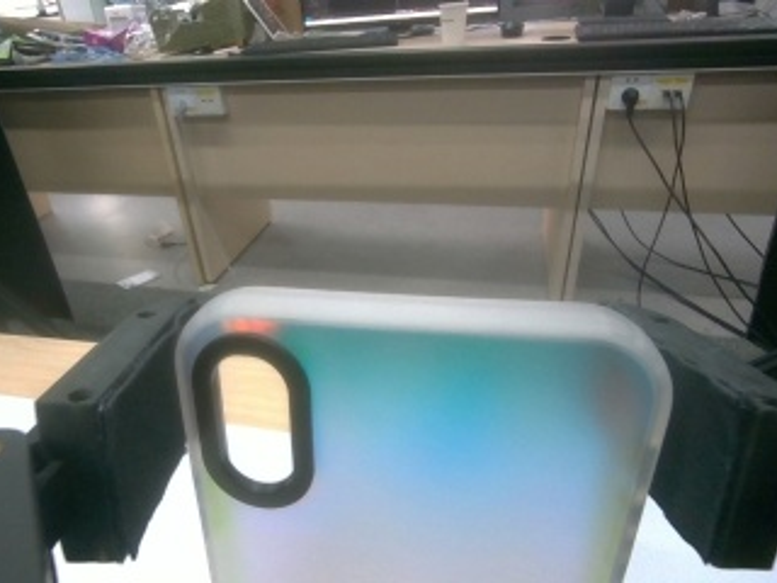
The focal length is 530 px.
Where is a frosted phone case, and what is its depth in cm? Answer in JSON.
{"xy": [481, 406], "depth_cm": 7.5}
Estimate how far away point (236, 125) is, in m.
1.55
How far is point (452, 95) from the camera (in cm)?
138.8
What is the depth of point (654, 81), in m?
1.22
